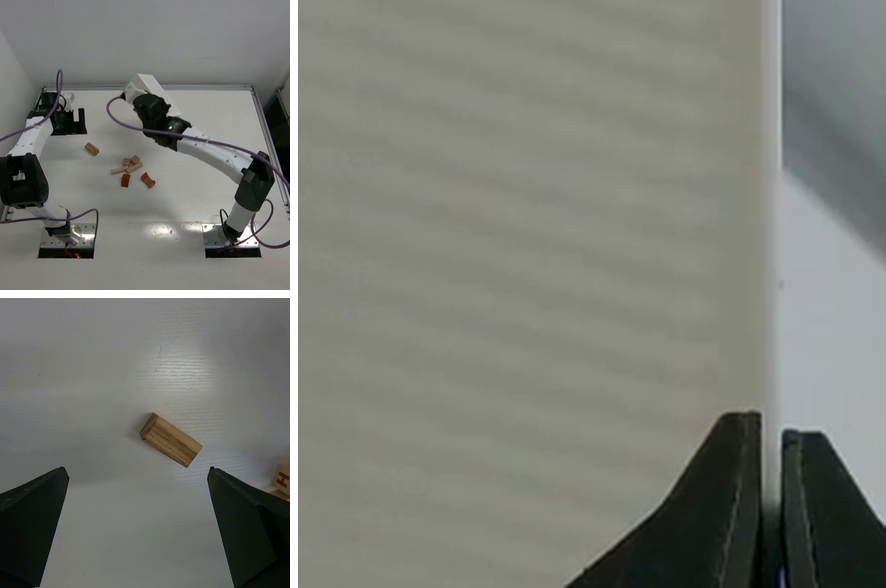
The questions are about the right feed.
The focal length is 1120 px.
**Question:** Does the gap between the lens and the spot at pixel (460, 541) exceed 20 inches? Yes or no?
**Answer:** No.

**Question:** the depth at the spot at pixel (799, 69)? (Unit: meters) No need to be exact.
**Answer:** 0.67 meters.

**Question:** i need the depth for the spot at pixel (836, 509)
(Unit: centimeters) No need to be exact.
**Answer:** 10 centimeters.

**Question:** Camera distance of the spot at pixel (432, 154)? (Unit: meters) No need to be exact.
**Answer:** 0.23 meters.

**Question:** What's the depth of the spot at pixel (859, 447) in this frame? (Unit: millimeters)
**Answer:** 655 millimeters.

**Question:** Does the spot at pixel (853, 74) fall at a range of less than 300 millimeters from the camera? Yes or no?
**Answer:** No.

